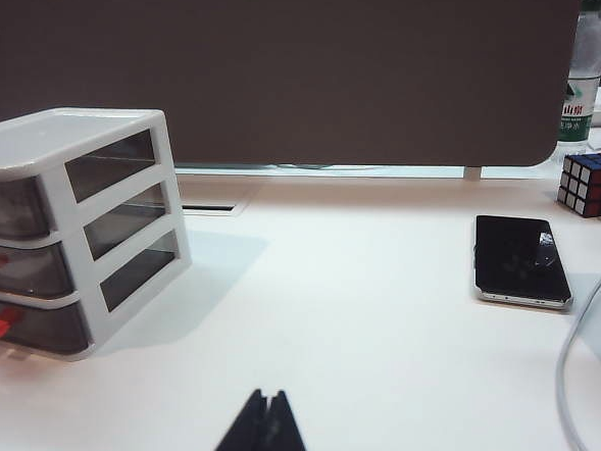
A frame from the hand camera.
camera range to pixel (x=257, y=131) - 68.1cm.
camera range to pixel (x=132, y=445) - 28.7cm.
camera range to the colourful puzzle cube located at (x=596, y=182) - 51.3cm.
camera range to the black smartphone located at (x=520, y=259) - 43.8cm.
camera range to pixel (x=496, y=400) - 30.0cm.
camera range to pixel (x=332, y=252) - 49.5cm.
